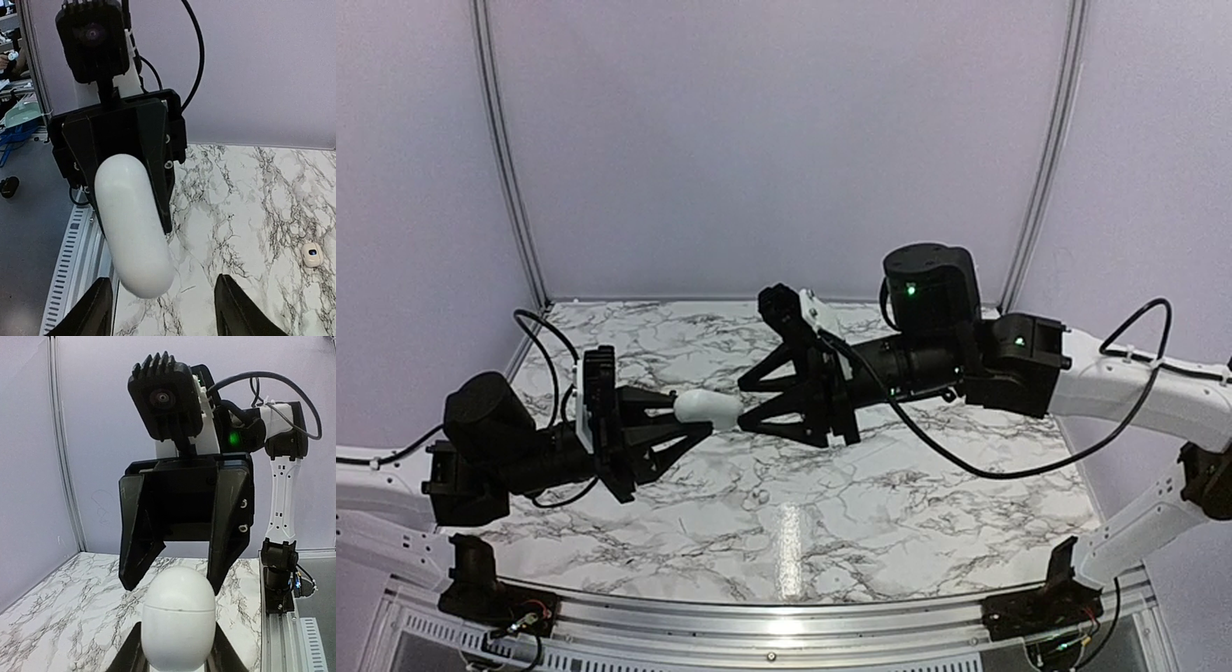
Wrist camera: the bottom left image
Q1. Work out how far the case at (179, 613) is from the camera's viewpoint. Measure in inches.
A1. Somewhere near 2.4 in.

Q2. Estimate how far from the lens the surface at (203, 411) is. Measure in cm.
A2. Estimated at 15.4 cm.

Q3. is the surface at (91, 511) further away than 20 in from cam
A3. yes

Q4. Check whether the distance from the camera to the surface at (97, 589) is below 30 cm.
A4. no

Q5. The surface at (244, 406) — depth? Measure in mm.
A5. That's 642 mm.

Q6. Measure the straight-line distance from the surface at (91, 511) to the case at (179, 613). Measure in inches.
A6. 36.5 in

